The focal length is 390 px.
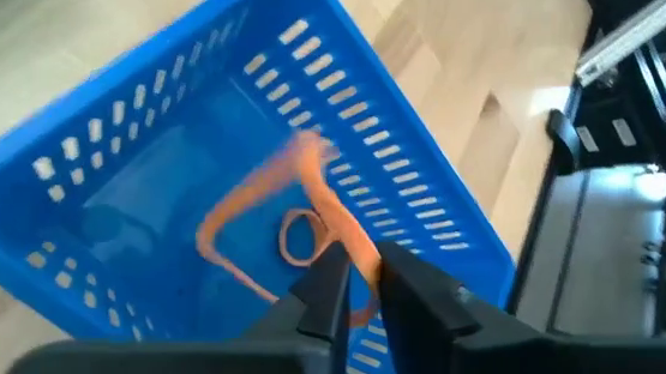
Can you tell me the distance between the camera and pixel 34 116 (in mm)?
71

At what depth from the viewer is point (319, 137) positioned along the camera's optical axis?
6.41 inches

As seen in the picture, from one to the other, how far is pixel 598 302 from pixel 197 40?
282.1 centimetres

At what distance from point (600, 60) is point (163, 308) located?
44.7cm

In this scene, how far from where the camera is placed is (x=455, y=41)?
266 millimetres

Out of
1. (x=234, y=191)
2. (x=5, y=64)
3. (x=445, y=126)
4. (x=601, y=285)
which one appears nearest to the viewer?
(x=5, y=64)

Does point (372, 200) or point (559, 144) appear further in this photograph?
point (559, 144)

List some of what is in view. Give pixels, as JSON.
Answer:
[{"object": "small orange rubber band", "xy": [300, 235]}]

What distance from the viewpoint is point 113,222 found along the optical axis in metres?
0.126

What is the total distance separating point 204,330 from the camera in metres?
0.138

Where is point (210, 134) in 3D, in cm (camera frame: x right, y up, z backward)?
(-4.8, 2.0, -15.0)

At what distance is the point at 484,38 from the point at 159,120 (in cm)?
24.7

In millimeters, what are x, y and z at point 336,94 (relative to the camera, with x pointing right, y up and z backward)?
(1, 34, -145)

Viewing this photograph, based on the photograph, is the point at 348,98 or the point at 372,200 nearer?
the point at 348,98

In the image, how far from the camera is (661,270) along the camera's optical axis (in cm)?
277.6

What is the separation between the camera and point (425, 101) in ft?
0.780

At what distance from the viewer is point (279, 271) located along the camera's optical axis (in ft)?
0.528

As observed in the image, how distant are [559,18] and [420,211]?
1.083ft
